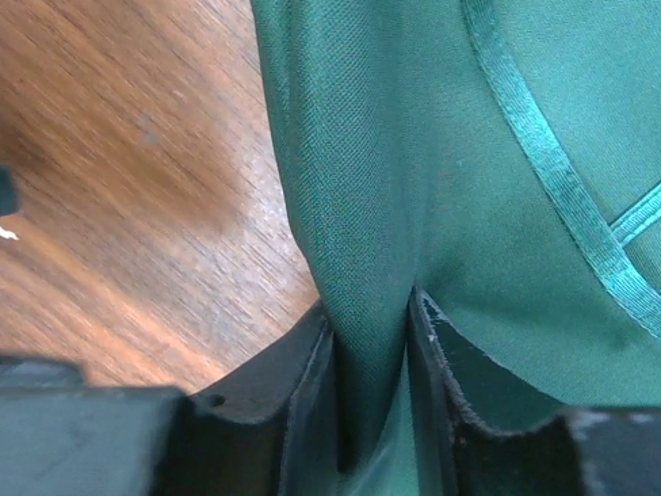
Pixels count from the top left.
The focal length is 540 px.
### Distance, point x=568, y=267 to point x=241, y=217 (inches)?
My estimate is 3.6 inches.

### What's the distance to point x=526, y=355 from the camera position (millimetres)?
151 millimetres.

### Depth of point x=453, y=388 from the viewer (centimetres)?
It's 8.0 centimetres away.

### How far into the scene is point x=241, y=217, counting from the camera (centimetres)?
About 15.0 centimetres.

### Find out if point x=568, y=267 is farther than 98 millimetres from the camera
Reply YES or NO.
YES

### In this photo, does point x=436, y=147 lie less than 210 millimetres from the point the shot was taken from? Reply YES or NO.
YES

